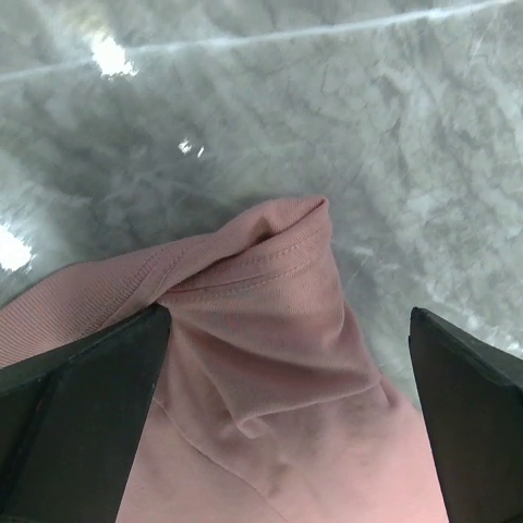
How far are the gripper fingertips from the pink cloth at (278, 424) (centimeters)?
5.6
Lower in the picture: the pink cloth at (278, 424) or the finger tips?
the pink cloth at (278, 424)
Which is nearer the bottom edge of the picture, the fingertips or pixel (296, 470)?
pixel (296, 470)
